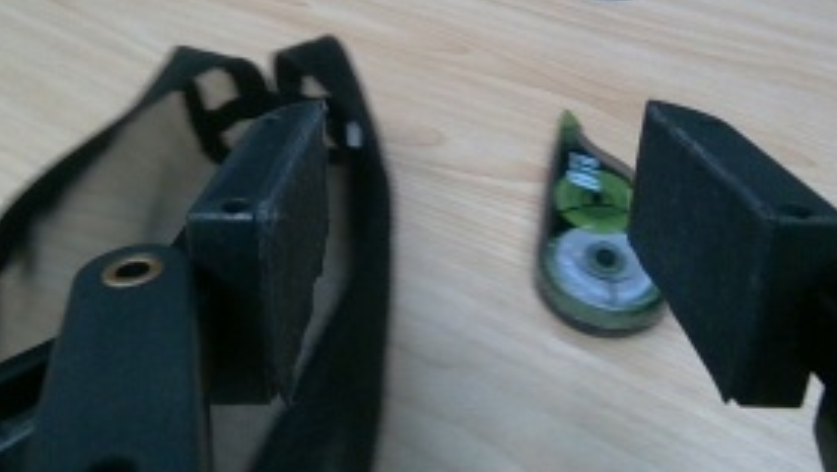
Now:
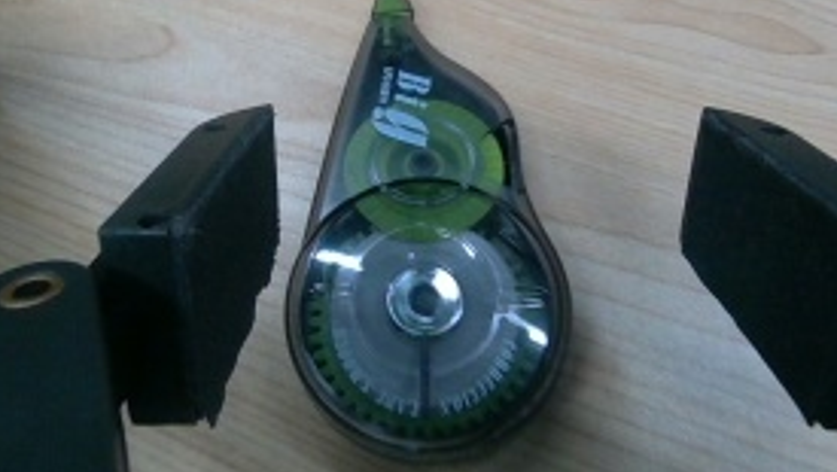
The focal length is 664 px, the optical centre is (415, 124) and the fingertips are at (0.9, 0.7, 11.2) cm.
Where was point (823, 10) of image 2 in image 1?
[816, 143]
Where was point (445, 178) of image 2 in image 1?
[609, 204]
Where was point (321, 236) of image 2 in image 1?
[547, 230]
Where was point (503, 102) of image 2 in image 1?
[635, 173]
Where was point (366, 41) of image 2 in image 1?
[556, 141]
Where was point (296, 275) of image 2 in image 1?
[537, 247]
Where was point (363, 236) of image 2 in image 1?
[569, 229]
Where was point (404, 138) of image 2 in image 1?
[586, 186]
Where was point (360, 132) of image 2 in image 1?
[561, 182]
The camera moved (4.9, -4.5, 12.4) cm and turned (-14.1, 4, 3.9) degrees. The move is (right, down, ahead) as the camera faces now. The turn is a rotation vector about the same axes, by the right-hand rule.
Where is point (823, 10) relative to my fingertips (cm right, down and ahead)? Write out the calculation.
In image 1: (816, 143)
Lens distortion: small
With the camera's turn undone = (816, 143) rotated by (14.1, -4, -3.9) degrees = (760, -46)
Shift in x = 760 - 823 = -63 px
Pixels from centre = 760 - 415 = 345 px
Depth = (focal length × move right - pixels from centre × move ahead) / shift = (664 × 4.9 - 345 × 12.4) / (-63) = (3253.6 - 4278) / (-63) = -1024.4 / (-63) = 16.3 cm
Right of the camera = (x - centre x) × depth / focal length = (823 - 415) × 16.3 / 664 = 10.0 cm
Down from the camera = (y - centre y) × depth / focal length = (10 - 124) × 16.3 / 664 = -2.8 cm
From the fingertips = (right, down, depth) - fingertips = (10.0, -2.8, 16.3) - (0.9, 0.7, 11.2) = (9.1, -3.5, 5.1) cm
Would the fingertips close on that exact spot? no
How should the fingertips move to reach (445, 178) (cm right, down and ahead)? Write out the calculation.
In image 1: (609, 204)
Lens distortion: small
With the camera's turn undone = (609, 204) rotated by (14.1, -4, -3.9) degrees = (559, 28)
Shift in y = 28 - 178 = -150 px
Pixels from centre = 28 - 124 = -96 px
Depth = (focal length × move down - pixels from centre × move ahead) / shift = (664 × (-4.5) - (-96) × 12.4) / (-150) = (-2988 - (-1190.4)) / (-150) = -1797.6 / (-150) = 12.0 cm
Right of the camera = (x - centre x) × depth / focal length = (445 - 415) × 12.0 / 664 = 0.5 cm
Down from the camera = (y - centre y) × depth / focal length = (178 - 124) × 12.0 / 664 = 1.0 cm
From the fingertips = (right, down, depth) - fingertips = (0.5, 1.0, 12.0) - (0.9, 0.7, 11.2) = (-0.4, 0.3, 0.8) cm
Would the fingertips close on that exact spot? maybe
